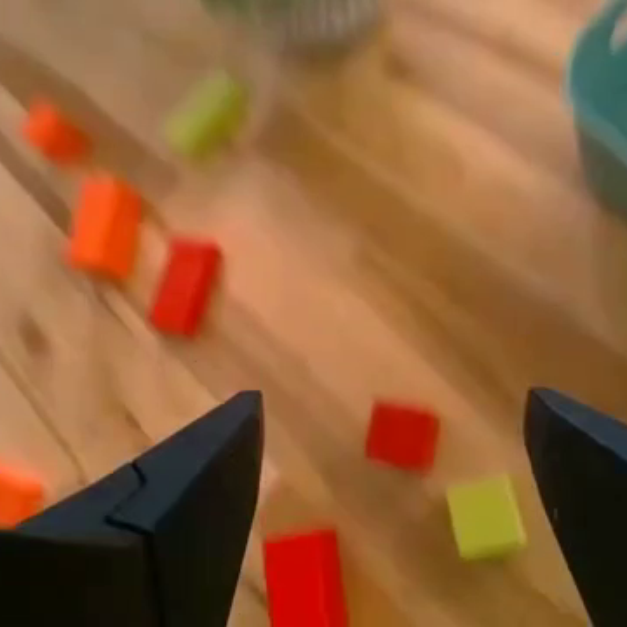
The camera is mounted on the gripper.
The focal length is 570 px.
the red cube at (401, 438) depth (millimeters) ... 268
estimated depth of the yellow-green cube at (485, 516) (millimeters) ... 247
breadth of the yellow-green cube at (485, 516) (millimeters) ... 31
